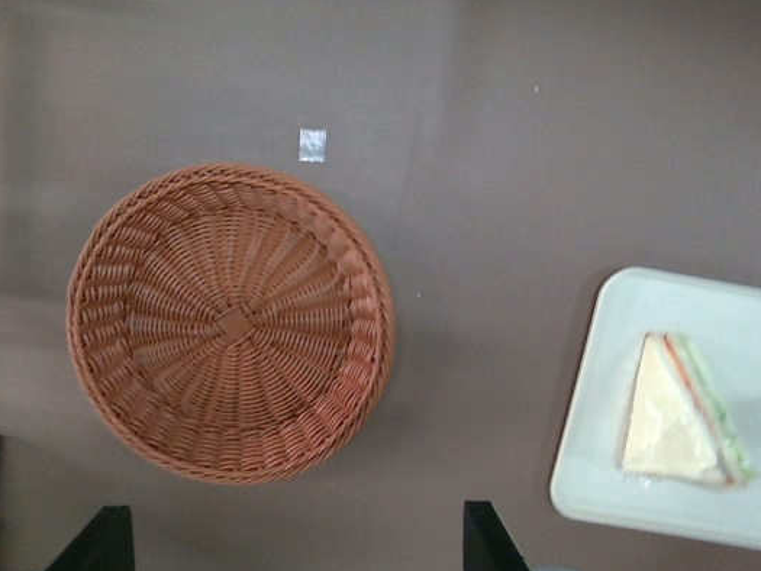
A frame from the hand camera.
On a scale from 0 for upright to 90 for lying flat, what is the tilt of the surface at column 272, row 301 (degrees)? 89
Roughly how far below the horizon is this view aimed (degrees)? 82
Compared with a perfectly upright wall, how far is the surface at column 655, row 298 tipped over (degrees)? 89
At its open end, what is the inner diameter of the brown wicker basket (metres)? 0.27
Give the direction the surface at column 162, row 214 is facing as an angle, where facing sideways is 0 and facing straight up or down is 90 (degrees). 31
